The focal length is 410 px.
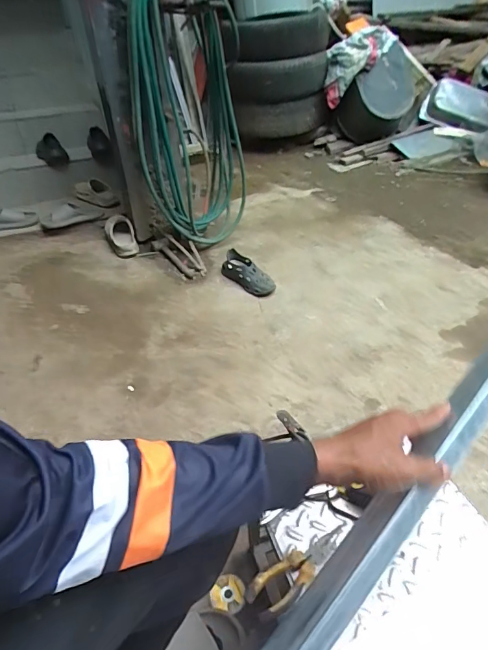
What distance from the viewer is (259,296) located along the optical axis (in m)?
1.591

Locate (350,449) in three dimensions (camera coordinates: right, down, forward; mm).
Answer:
(100, 118, 383)

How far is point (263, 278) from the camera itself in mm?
1617

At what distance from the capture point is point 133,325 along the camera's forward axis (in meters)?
1.423

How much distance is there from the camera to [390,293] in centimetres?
155.4

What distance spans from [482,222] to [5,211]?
88.70 inches

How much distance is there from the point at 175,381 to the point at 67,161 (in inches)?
52.20

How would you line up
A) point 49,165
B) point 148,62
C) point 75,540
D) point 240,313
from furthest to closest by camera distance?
point 49,165
point 240,313
point 148,62
point 75,540

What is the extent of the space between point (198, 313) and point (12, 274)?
80.8 cm

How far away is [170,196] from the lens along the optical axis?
182.3cm

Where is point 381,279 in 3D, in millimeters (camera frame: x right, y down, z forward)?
(548, -179, 1618)

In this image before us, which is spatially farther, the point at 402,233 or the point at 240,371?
the point at 402,233

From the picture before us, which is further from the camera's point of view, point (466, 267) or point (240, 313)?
point (466, 267)

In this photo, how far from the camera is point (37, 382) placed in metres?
1.249

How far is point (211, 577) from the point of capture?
443 millimetres

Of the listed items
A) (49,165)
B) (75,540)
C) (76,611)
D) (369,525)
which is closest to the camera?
(75,540)

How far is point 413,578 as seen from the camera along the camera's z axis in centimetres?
53.1

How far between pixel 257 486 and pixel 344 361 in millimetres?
978

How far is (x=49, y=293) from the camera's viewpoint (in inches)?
63.41

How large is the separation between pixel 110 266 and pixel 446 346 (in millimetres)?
1303

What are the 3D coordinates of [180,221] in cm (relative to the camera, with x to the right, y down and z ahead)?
(-27.6, -45.2, 178.0)

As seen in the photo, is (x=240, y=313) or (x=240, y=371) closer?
(x=240, y=371)

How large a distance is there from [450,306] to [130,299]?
1.231m
